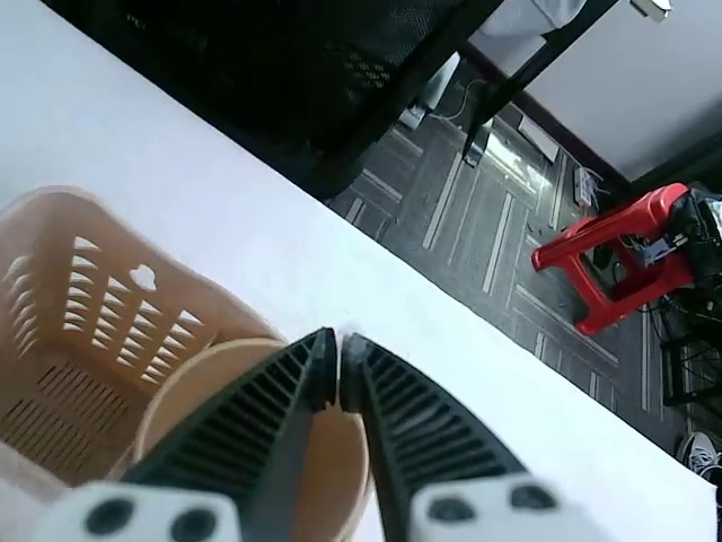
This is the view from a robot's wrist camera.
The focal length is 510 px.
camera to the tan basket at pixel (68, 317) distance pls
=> Roughly 28.4 cm from the viewpoint.
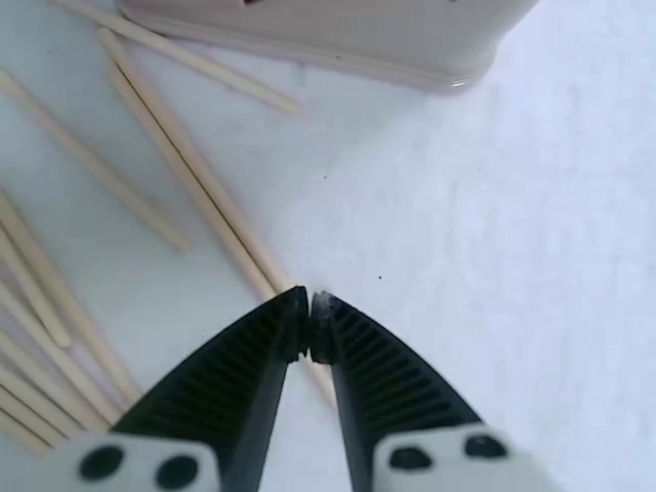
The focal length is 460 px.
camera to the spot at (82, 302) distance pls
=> Roughly 18.0 cm from the viewpoint.
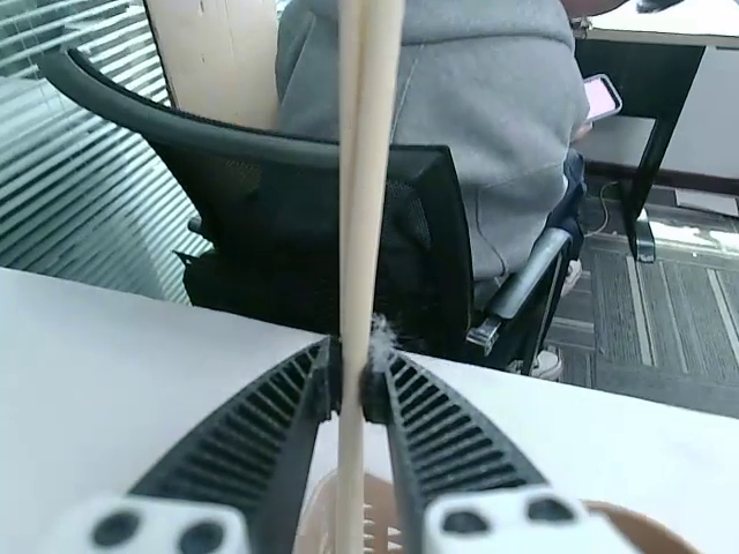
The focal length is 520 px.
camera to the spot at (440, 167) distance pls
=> Roughly 40.6 cm from the viewpoint.
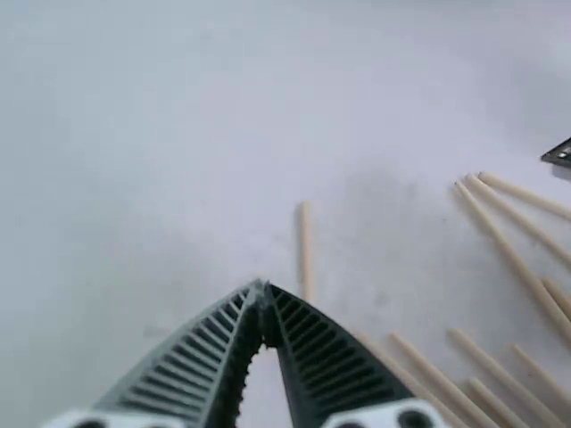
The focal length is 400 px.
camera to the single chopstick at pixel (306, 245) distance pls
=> Roughly 20.1 cm from the viewpoint.
